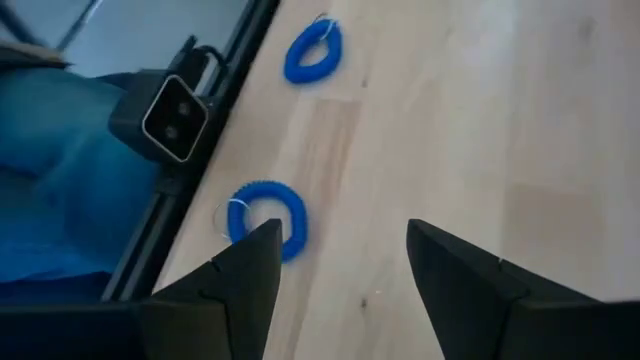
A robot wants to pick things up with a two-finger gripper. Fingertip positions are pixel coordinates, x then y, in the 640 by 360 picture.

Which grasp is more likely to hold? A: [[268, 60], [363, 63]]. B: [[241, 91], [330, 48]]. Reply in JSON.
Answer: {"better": "A", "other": "finger_hits_object"}

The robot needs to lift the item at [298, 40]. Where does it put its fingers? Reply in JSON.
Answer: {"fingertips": [[270, 65], [358, 41]]}

